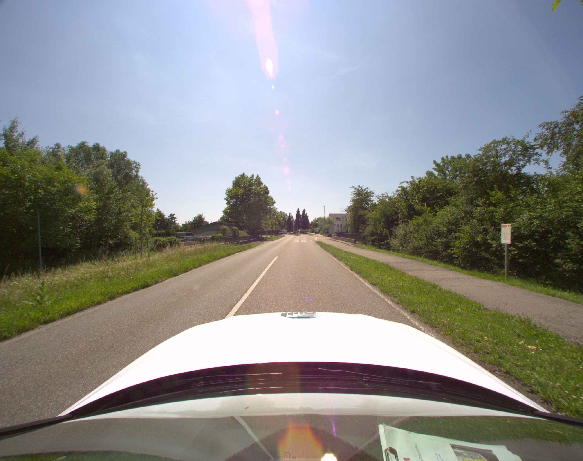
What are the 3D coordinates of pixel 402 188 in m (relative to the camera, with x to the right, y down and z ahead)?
(9.10, -3.44, 18.57)

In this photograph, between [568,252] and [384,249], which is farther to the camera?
[384,249]

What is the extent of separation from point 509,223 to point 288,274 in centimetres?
841

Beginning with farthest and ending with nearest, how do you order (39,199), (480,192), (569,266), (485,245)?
(39,199)
(480,192)
(485,245)
(569,266)

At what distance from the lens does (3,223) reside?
1260 centimetres

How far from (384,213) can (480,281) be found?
13617 millimetres

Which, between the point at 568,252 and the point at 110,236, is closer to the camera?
the point at 568,252

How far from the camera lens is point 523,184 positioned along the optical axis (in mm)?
9497

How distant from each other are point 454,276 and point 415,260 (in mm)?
3720

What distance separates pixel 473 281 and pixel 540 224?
9.23 ft

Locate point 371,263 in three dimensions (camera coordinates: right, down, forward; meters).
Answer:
(3.14, 1.42, 9.05)

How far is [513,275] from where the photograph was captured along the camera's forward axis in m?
7.59

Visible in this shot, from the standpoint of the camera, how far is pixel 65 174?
15047 millimetres

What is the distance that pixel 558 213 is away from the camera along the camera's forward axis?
21.3 ft

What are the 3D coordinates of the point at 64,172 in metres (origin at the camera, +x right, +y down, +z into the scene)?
(-15.53, -3.76, 14.68)

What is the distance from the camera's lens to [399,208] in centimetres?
1828

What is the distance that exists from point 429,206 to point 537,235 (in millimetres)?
9536

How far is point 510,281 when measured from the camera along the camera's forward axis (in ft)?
21.3

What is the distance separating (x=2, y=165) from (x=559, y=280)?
29334 mm

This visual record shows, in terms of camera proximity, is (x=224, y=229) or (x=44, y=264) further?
(x=224, y=229)

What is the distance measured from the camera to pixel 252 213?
3954cm

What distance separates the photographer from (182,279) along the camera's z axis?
7.16m

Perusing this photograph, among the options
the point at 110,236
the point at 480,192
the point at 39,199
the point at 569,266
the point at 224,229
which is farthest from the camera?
the point at 224,229
